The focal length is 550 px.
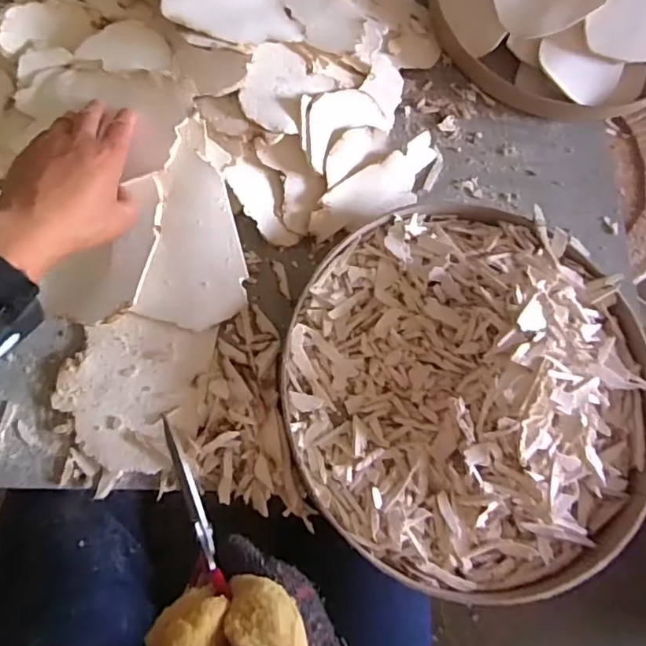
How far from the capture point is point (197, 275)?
454 mm

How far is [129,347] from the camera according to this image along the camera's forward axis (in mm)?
463

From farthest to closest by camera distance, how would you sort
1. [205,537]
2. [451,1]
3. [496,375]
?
[451,1] → [496,375] → [205,537]

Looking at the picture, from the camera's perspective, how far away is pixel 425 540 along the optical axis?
44.9 cm

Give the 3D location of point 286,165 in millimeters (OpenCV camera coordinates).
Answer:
(-33, -146, 487)

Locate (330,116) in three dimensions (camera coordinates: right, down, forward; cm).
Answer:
(0.7, -18.9, 48.1)

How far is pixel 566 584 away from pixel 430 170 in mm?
355

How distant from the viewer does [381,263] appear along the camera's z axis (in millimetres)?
487

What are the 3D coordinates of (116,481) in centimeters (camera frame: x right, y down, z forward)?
(-16.2, 12.0, 44.7)

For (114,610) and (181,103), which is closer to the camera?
(181,103)

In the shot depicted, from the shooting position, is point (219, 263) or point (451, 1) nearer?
point (219, 263)

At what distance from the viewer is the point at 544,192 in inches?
21.53

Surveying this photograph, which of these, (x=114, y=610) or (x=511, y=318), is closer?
(x=511, y=318)

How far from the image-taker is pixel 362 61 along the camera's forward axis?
0.514m

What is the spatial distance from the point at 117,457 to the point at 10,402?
99 mm

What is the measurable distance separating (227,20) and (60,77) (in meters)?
0.160

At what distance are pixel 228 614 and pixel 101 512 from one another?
9.36 inches

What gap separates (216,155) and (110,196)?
0.348 feet

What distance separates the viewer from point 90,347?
46.0 cm

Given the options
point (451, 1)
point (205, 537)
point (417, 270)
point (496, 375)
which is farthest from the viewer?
point (451, 1)

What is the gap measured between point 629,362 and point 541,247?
0.119m

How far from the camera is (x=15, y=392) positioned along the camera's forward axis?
45.2 cm

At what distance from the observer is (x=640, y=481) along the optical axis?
0.461 m
